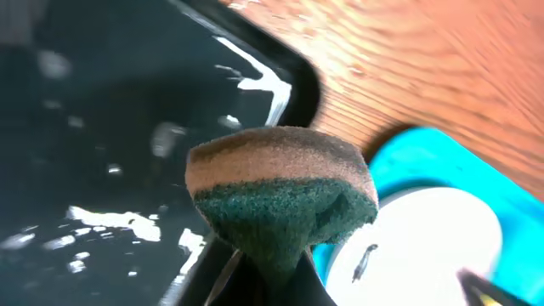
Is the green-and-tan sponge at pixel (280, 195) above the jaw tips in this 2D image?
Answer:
Yes.
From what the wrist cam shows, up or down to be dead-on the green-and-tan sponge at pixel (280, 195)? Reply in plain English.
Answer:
In the wrist camera image, pointing straight at the green-and-tan sponge at pixel (280, 195) requires the gripper to move up.
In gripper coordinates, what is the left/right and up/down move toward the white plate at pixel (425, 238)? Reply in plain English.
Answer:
Aligning the claw with the white plate at pixel (425, 238) in the tool frame takes 0.151 metres to the right and 0.122 metres down.
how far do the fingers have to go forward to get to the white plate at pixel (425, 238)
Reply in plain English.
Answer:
The axial distance from the jaws to the white plate at pixel (425, 238) is 0.136 metres.
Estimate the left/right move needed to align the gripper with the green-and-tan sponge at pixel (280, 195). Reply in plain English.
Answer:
The left-right offset of the green-and-tan sponge at pixel (280, 195) with respect to the end effector is 0.003 metres to the right.
